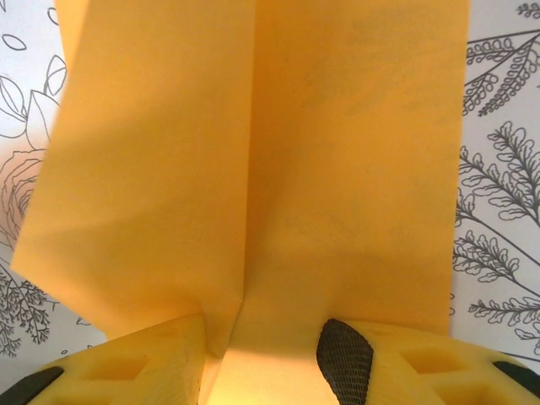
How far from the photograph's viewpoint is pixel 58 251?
9.7 centimetres

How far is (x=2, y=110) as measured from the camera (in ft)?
0.30

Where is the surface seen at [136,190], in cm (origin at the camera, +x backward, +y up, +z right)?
(-8.8, 0.3, -3.6)

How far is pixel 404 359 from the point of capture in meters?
0.07

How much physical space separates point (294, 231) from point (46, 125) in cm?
7.4

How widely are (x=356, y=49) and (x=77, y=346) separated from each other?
0.12 meters

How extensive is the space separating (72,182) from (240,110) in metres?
0.05

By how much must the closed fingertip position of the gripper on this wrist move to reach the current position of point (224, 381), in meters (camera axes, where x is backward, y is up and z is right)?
(-0.004, -0.018, -0.016)

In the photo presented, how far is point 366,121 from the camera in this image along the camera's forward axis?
0.07 meters

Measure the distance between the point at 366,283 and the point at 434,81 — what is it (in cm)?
4.9

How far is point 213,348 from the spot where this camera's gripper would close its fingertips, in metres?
0.02

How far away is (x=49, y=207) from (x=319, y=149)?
0.08 m

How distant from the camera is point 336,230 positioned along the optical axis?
0.08 metres

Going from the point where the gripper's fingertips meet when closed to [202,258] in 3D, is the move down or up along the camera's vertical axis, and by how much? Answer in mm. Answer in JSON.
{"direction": "up", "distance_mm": 21}

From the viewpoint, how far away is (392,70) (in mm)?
71

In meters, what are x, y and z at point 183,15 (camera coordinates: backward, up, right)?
(-0.075, 0.043, -0.020)

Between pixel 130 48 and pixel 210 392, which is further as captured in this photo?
pixel 210 392

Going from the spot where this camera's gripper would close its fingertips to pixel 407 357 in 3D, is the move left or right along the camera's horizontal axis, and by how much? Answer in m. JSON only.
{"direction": "right", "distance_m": 0.028}

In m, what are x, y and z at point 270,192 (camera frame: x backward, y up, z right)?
(-0.082, 0.002, -0.001)

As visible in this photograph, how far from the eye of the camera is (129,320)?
9.8 centimetres

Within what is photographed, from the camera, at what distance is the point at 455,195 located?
0.244ft

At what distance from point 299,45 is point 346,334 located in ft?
0.23

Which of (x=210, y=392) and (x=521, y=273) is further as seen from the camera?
(x=210, y=392)

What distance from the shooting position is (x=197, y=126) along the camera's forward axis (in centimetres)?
8.1
